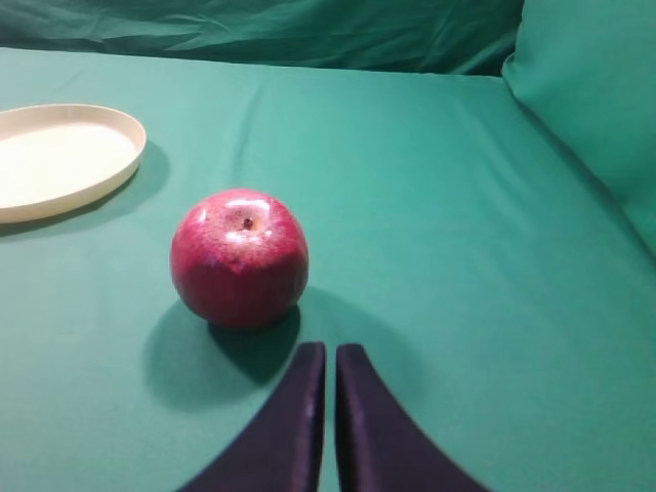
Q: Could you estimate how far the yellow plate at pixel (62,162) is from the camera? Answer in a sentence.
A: The yellow plate at pixel (62,162) sits about 45.1 centimetres away.
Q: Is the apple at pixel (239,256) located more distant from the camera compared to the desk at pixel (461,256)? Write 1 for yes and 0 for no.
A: 0
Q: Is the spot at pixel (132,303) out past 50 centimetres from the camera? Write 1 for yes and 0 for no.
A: 0
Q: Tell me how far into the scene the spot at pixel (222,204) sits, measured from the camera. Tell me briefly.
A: 28.3 centimetres, roughly.
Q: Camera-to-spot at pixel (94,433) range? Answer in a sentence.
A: I'd estimate 25.2 centimetres.
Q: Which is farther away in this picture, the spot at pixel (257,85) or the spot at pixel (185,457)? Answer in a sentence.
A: The spot at pixel (257,85) lies farther out.
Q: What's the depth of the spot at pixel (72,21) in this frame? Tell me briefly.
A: Estimated at 66.9 centimetres.
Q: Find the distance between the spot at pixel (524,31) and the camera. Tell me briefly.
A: 61.9 centimetres, roughly.
